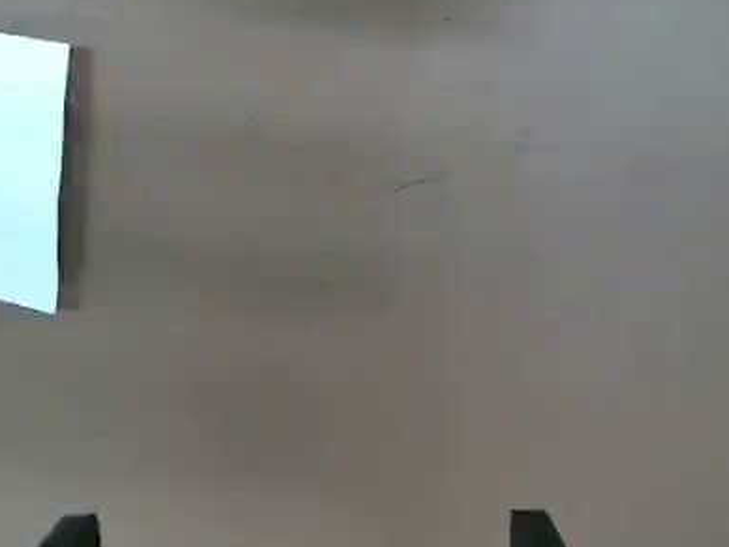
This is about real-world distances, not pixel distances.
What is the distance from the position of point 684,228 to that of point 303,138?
0.272 metres

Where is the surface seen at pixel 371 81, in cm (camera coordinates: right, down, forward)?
(0.4, -13.4, 50.7)

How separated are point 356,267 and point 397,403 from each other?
0.109 meters

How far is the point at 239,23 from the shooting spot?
50.9cm

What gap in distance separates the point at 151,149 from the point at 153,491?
11.05 inches

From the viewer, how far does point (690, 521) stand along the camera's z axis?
543 millimetres

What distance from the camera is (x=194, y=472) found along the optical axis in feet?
1.942

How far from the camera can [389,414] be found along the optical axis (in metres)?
0.561

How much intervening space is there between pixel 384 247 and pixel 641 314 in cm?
18.8

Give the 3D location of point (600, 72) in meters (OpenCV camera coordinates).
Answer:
(0.157, -0.134, 0.484)

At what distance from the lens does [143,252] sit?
1.832ft

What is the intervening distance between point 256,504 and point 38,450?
192 mm

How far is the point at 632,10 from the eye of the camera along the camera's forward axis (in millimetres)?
471

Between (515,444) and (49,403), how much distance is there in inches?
14.90

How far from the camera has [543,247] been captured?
20.29 inches

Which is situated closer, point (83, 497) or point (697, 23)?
point (697, 23)

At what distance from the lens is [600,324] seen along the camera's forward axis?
52.2cm

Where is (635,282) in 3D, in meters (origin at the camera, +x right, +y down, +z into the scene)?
(0.190, 0.006, 0.512)

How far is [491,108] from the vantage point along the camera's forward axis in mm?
498
